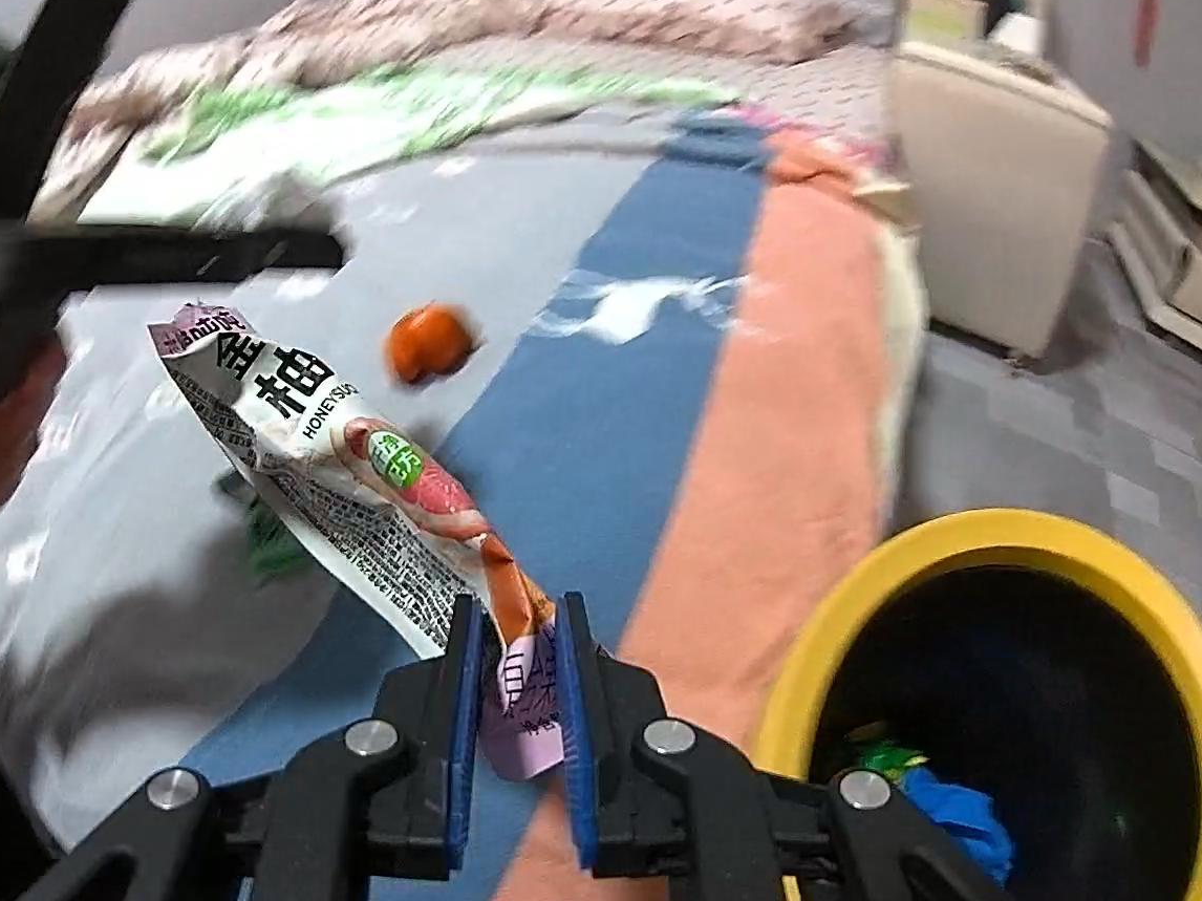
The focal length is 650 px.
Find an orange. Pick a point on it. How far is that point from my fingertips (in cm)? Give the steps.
Where the fingertips would meet: pixel (522, 627), depth ≈ 12.9 cm
Orange: pixel (428, 340), depth ≈ 39.7 cm
Ahead = object depth - fingertip depth = 39.7 - 12.9 = 26.8 cm
Right of the fingertips ≈ -5.7 cm
Down from the fingertips ≈ -10.5 cm
Distance = sqrt(ahead^2 + right^2 + down^2) = sqrt(26.8^2 + (-5.7)^2 + (-10.5)^2) = 29.3 cm
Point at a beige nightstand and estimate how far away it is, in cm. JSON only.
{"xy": [996, 187], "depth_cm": 89.1}
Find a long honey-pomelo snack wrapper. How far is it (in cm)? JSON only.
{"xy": [326, 451], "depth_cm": 13.3}
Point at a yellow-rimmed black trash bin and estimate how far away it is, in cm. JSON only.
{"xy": [1028, 544], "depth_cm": 23.4}
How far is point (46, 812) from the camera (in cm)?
20.6
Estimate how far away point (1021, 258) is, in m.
0.942
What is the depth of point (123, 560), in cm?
30.6
